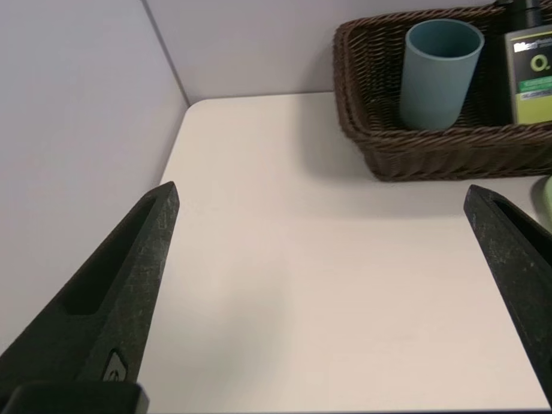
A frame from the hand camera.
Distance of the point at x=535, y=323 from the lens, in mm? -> 85mm
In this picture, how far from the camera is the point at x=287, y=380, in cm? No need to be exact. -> 32cm
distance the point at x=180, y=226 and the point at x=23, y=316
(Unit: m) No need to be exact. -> 0.18m
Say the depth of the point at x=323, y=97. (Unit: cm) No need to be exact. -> 54cm
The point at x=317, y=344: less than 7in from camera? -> nope
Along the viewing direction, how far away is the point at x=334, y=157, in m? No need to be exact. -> 0.46m
